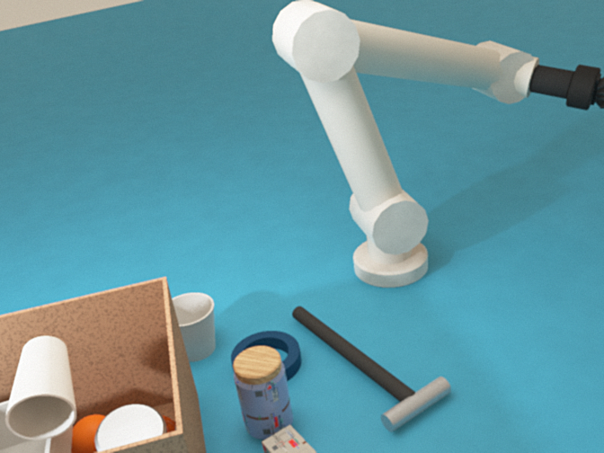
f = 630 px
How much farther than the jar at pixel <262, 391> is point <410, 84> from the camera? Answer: 138.4 cm.
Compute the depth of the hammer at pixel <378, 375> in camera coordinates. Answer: 94.0 cm.
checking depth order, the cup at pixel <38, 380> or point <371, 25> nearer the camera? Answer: The cup at pixel <38, 380>.
